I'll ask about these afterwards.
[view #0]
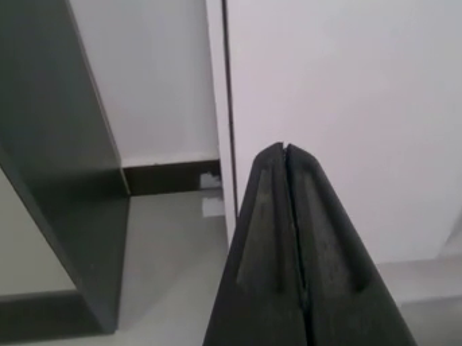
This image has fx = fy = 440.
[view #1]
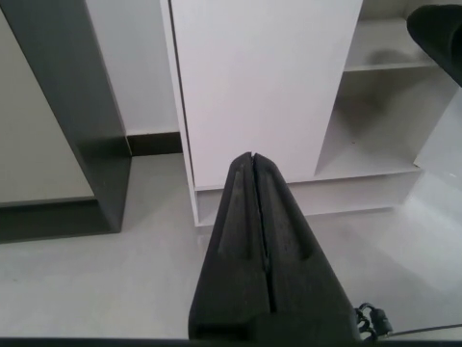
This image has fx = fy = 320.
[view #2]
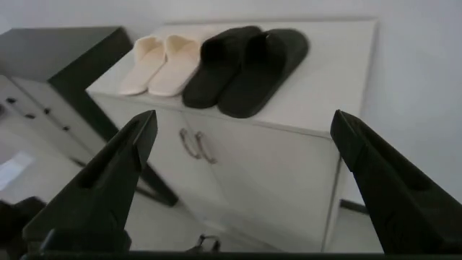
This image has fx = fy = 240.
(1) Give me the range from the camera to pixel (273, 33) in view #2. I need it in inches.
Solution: The distance from the camera to pixel (273, 33) in view #2 is 15.4 inches.
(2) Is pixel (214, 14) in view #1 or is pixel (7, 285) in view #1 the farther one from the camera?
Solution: Measured from the camera, the farther of pixel (214, 14) in view #1 and pixel (7, 285) in view #1 is pixel (7, 285) in view #1.
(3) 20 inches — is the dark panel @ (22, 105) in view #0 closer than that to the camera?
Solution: Yes
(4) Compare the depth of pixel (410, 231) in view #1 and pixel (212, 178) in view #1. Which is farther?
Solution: When pixel (410, 231) in view #1 and pixel (212, 178) in view #1 are compared by camera distance, the farther is pixel (410, 231) in view #1.
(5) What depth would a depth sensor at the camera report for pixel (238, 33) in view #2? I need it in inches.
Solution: From where the picture was taken, pixel (238, 33) in view #2 is about 16.0 inches away.
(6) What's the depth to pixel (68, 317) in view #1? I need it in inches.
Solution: Along the camera's viewing axis, pixel (68, 317) in view #1 is 21.4 inches out.
